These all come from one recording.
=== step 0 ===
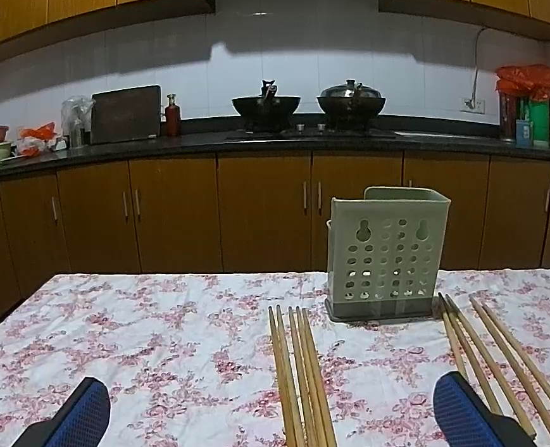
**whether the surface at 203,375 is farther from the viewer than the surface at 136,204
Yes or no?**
no

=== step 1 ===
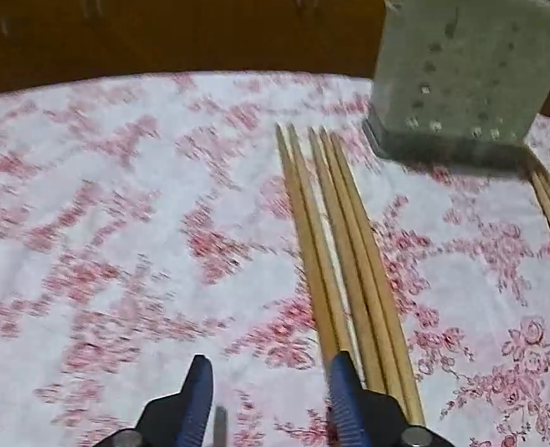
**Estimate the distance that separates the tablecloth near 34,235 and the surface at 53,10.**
1.43 meters

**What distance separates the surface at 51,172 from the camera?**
0.25 meters

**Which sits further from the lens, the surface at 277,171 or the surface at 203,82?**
the surface at 203,82

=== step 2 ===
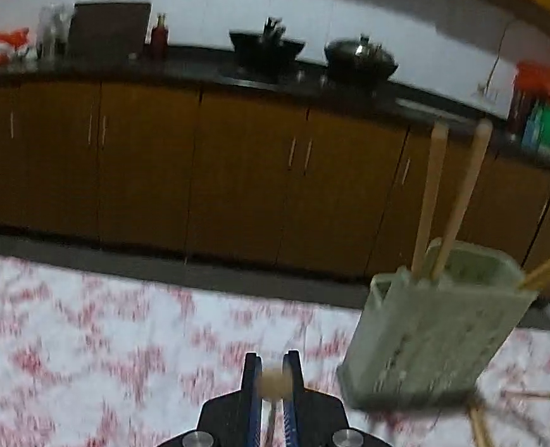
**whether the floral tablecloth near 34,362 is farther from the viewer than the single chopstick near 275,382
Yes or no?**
yes

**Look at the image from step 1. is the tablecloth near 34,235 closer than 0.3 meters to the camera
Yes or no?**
yes

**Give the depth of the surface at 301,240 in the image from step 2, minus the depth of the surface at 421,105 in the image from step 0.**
-0.47 meters

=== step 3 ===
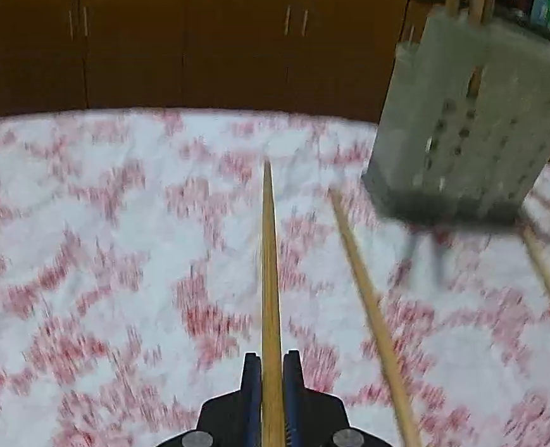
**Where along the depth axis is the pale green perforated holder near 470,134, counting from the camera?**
0.22 meters

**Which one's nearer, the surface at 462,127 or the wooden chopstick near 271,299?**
the wooden chopstick near 271,299

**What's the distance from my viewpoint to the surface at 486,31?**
0.17 meters

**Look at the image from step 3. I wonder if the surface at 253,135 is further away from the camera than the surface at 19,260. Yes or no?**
yes

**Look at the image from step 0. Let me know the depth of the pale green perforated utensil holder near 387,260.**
0.43 meters

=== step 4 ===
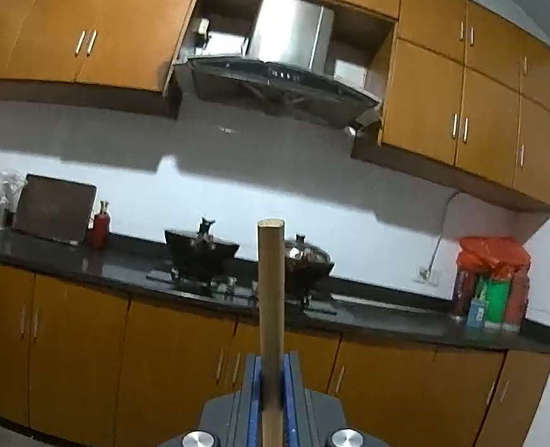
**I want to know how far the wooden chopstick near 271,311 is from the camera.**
0.10 meters

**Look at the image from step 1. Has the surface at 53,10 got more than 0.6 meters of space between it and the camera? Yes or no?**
yes

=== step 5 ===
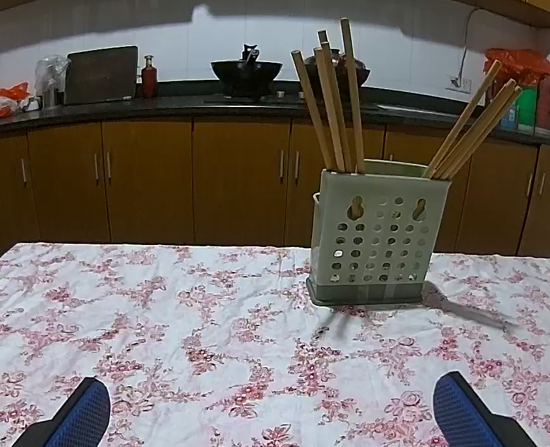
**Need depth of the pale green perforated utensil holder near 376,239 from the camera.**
0.39 meters

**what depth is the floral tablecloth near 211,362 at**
0.31 meters

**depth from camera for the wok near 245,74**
1.60 meters

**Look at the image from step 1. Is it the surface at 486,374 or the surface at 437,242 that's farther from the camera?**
the surface at 437,242

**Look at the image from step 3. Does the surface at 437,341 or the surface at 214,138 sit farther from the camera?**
the surface at 214,138

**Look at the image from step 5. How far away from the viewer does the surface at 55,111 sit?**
1.68 meters

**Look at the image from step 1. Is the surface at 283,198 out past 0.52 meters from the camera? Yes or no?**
no

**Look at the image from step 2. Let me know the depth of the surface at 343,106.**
1.36 meters

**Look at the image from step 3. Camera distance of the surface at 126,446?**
0.13 meters

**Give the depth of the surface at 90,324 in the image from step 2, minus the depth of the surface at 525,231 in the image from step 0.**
-1.28 meters

